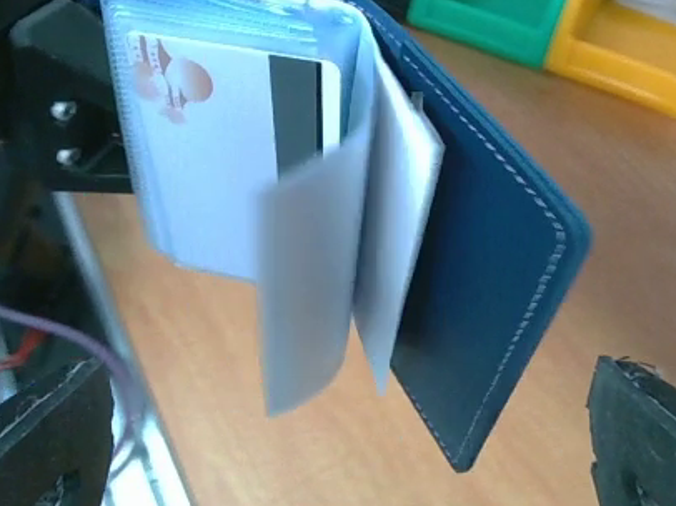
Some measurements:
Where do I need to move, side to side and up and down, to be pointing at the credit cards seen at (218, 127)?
left 34 mm and up 7 mm
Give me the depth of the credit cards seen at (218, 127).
169 mm
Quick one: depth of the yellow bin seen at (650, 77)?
473 mm
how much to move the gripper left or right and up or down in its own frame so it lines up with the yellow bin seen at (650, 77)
right 217 mm and down 77 mm
